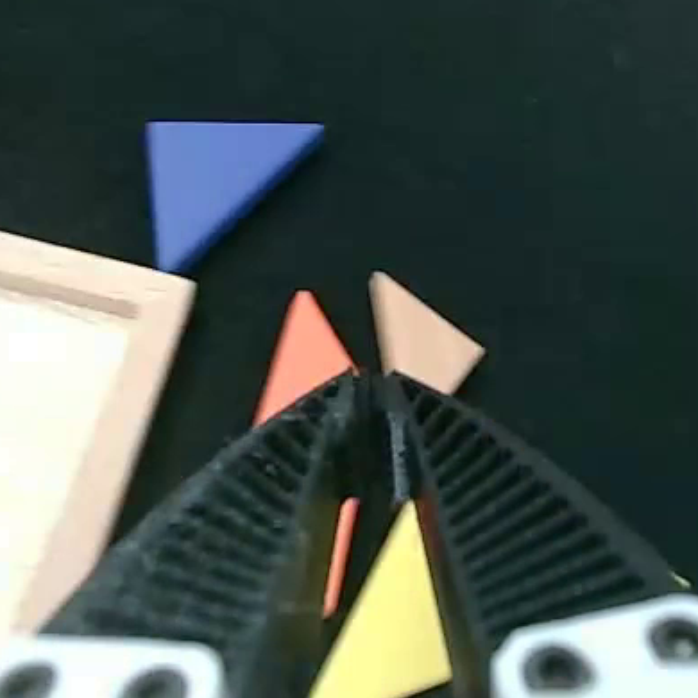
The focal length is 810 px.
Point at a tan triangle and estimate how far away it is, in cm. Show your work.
Position in the image: (423, 335)
Opposite edges: (373, 312), (462, 381)
Size in the image = √((462 − 373)² + (381 − 312)²) = 113 px
Physical size ≈ 2.9 cm
Depth = focal length × physical size ÷ size in the image = 810 × 2.9 ÷ 113 = 20.8 cm
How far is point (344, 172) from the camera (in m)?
0.230
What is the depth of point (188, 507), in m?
0.096
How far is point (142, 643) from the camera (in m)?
0.078
